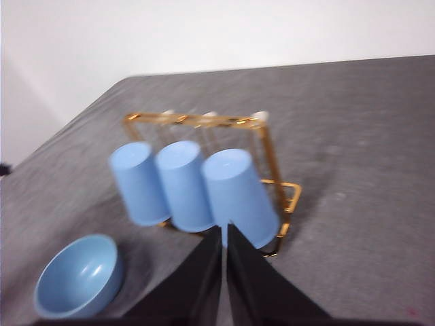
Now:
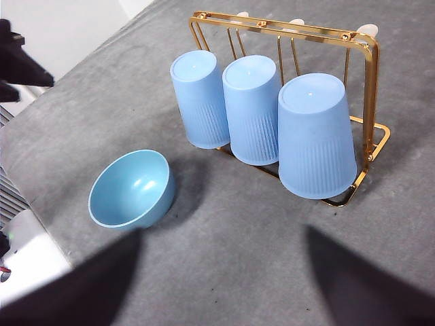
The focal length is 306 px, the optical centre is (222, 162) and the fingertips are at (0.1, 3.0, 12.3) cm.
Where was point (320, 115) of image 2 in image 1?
[236, 179]
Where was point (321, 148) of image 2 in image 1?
[243, 205]
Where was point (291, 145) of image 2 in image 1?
[221, 207]
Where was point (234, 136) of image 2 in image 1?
[175, 209]
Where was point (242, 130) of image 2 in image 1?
[180, 202]
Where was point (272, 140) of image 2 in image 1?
[206, 207]
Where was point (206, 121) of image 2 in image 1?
[148, 199]
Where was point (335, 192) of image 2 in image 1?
[264, 241]
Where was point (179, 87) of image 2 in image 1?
[119, 174]
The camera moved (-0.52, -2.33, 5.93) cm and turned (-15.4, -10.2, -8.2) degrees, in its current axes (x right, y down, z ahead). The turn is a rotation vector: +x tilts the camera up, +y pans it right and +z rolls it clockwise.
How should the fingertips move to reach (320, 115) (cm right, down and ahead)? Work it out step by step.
In image 1: (236, 179)
Lens distortion: small
With the camera's turn undone = (236, 179) rotated by (15.4, 10.2, 8.2) degrees = (296, 101)
Parallax in x = 296 − 320 = -24 px
Pixels from centre = 296 − 222 = 74 px
Depth = (focal length × move right − pixels from centre × move ahead) / parallax = (306 × (-0.52) − 74 × 5.93) / (-24) = (-159.12 − 438.82) / (-24) = -597.94 / (-24) = 24.9 cm
Right of the camera = (x − centre x) × depth / focal length = (320 − 222) × 24.9 / 306 = 8.0 cm
Down from the camera = (y − centre y) × depth / focal length = (115 − 162) × 24.9 / 306 = -3.8 cm
Offset = (right, down, depth) − fingertips = (8.0, -3.8, 24.9) − (0.1, 3.0, 12.3) = (7.9, -6.8, 12.6) cm
Would the fingertips close on that exact spot? no
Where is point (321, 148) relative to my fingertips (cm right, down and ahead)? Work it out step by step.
In image 1: (243, 205)
Lens distortion: small
With the camera's turn undone = (243, 205) rotated by (15.4, 10.2, 8.2) degrees = (298, 129)
Parallax in x = 298 − 321 = -23 px
Pixels from centre = 298 − 222 = 76 px
Depth = (focal length × move right − pixels from centre × move ahead) / parallax = (306 × (-0.52) − 76 × 5.93) / (-23) = (-159.12 − 450.68) / (-23) = -609.8 / (-23) = 26.5 cm
Right of the camera = (x − centre x) × depth / focal length = (321 − 222) × 26.5 / 306 = 8.6 cm
Down from the camera = (y − centre y) × depth / focal length = (148 − 162) × 26.5 / 306 = -1.2 cm
Offset = (right, down, depth) − fingertips = (8.6, -1.2, 26.5) − (0.1, 3.0, 12.3) = (8.5, -4.2, 14.2) cm
Would the fingertips close on that exact spot? no
